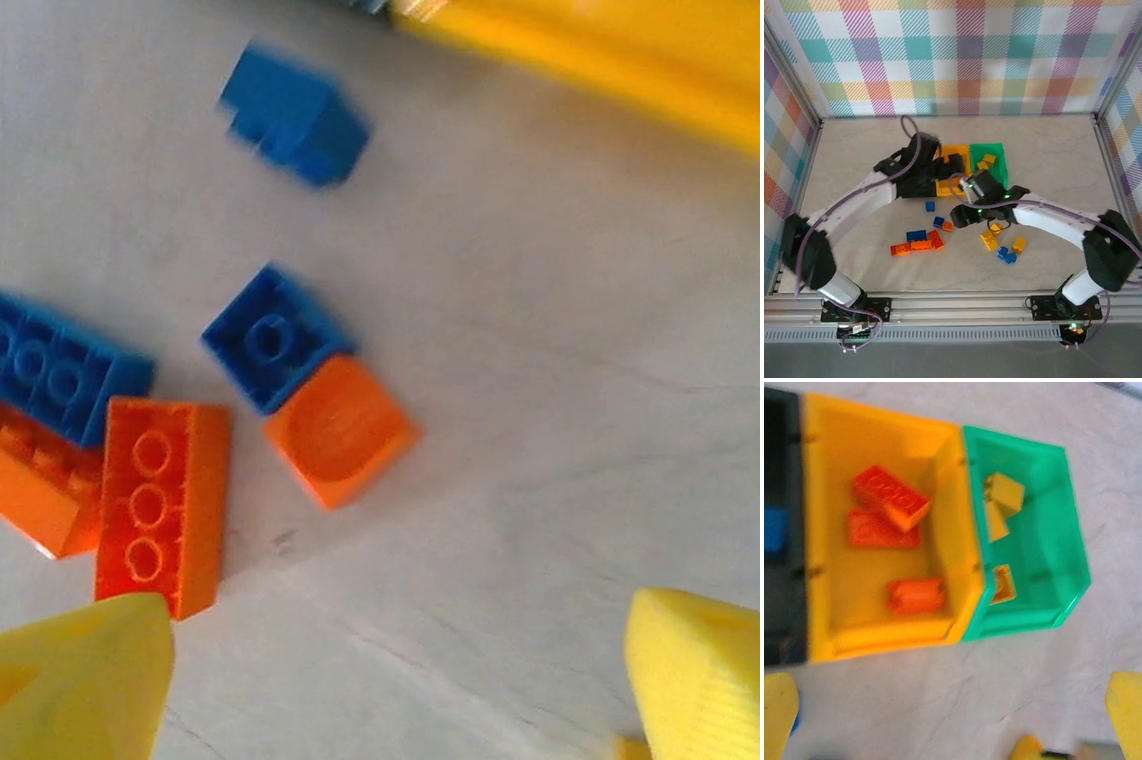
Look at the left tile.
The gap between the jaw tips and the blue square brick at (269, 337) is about 11.0 centimeters.
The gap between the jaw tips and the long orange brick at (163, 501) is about 11.8 centimeters.
